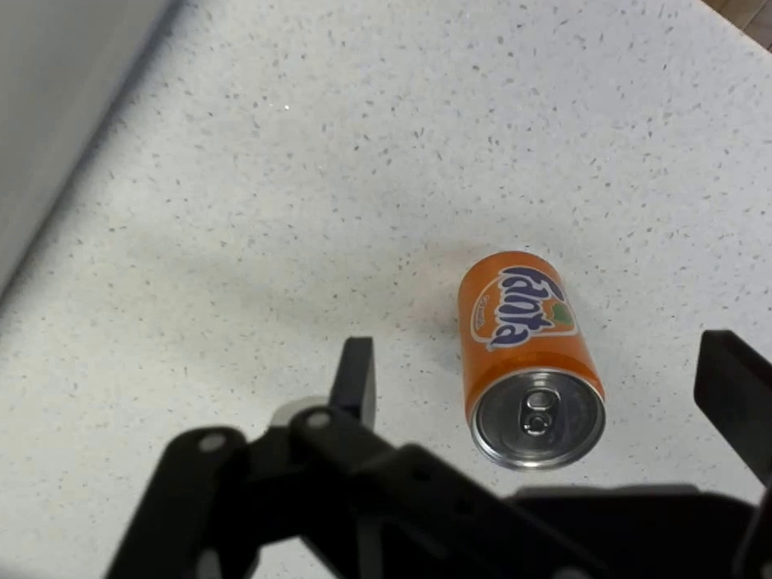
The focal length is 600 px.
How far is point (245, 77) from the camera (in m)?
0.277
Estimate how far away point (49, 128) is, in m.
0.286
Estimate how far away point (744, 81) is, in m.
0.272
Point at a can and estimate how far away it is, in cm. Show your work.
Position in the image: (529, 373)
Edge pixels: (462, 364), (589, 356)
Size in pixels = sqrt((589 - 462)^2 + (364 - 356)^2) = 127 px
Actual size: about 5.2 cm
Distance from the camera = focal length * actual size / size in pixels = 600 * 5.2 / 127 = 24.6 cm
